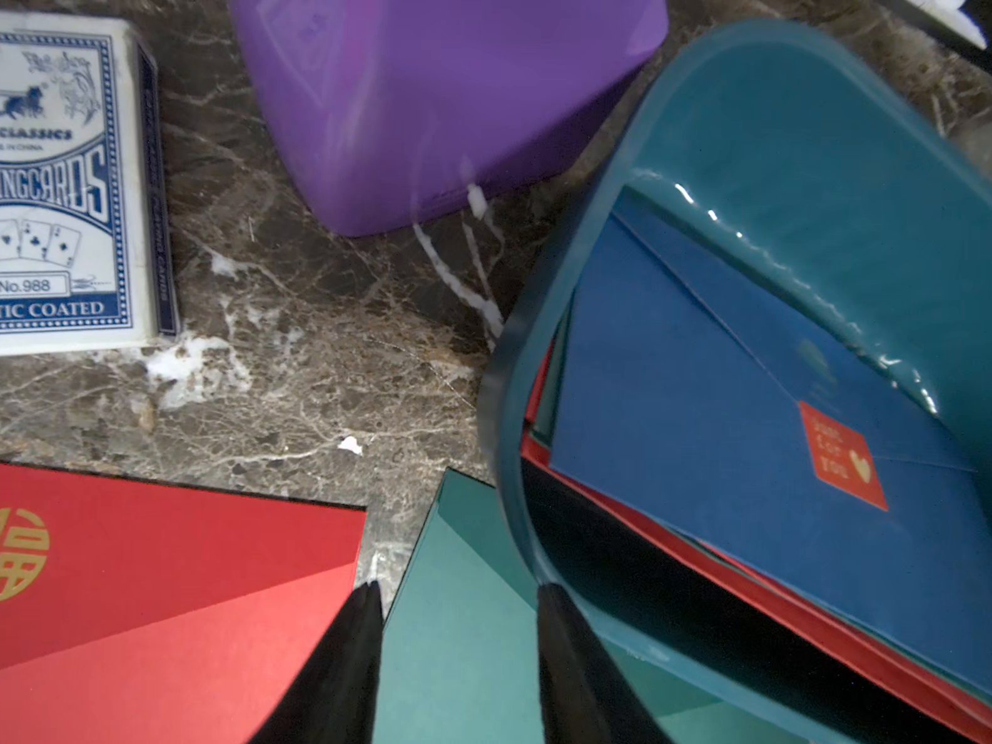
- If the purple plastic pyramid @ x=433, y=97 and the red heart sticker @ x=843, y=456 were packed into a tray keeping their left-to-right order from the photo, which end would the red heart sticker @ x=843, y=456 go in, right or left?
A) left
B) right
- B
- In photo terms, if a rope tied to the red heart sticker @ x=843, y=456 is pulled leftwards, does the red heart sticker @ x=843, y=456 move toward the centre or away from the centre?
A) toward the centre
B) away from the centre
- A
- If a function returns true when its first argument is farther from the camera, does `check(the purple plastic pyramid @ x=433, y=97, the red heart sticker @ x=843, y=456)` return true?
A) yes
B) no
- B
